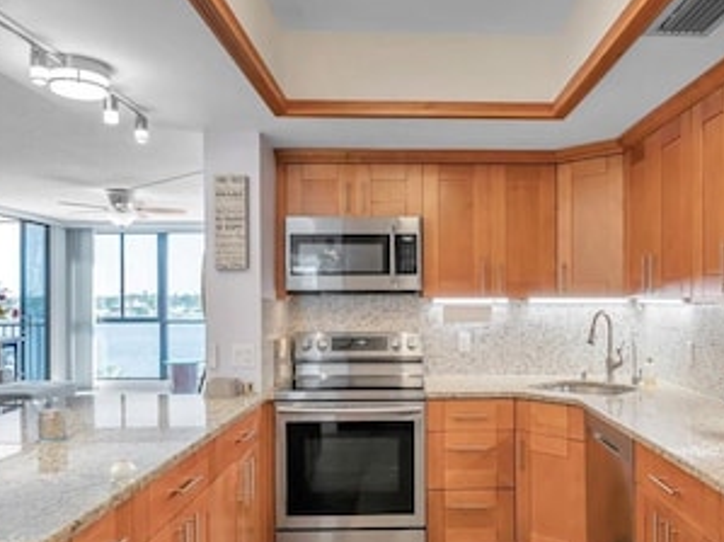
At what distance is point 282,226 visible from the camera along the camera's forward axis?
3989 mm

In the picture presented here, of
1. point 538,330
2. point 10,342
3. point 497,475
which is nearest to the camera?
point 497,475

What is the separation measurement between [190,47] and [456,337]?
235 cm

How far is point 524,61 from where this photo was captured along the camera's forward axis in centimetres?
337

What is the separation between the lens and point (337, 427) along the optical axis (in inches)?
136

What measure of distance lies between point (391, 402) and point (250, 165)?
1.48 meters

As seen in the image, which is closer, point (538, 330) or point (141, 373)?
point (538, 330)

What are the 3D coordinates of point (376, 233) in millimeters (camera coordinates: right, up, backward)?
(101, 209, -3863)

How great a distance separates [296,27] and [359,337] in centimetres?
179

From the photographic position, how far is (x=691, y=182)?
2835mm

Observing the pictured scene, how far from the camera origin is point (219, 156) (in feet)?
12.3

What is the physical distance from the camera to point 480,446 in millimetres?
3474

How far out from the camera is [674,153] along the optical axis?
3.02m

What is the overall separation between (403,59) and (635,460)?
86.4 inches

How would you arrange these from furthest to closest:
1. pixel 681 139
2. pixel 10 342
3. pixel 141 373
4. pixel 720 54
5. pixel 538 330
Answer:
pixel 141 373
pixel 10 342
pixel 538 330
pixel 681 139
pixel 720 54

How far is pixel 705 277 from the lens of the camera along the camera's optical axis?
2.66 meters

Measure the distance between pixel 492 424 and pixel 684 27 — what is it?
2.11 m

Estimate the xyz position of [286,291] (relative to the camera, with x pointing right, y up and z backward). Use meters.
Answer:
(-0.42, -0.13, -3.98)

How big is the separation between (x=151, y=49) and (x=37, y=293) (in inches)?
325

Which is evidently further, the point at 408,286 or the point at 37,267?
the point at 37,267

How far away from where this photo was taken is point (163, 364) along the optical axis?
1038 cm

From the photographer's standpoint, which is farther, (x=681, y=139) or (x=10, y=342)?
(x=10, y=342)

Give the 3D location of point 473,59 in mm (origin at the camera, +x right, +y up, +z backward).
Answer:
(577, 1063, -3381)
